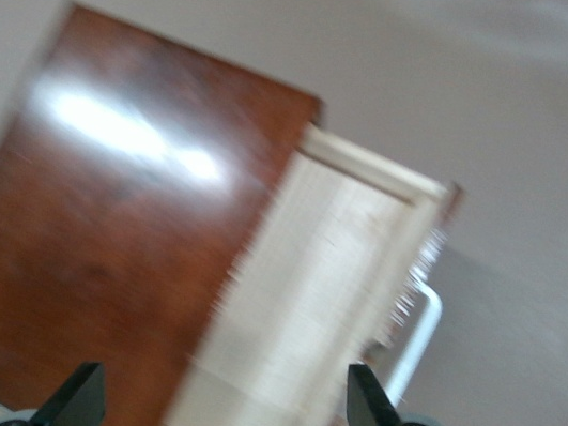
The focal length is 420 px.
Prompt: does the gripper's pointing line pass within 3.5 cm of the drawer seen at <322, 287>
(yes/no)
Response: No

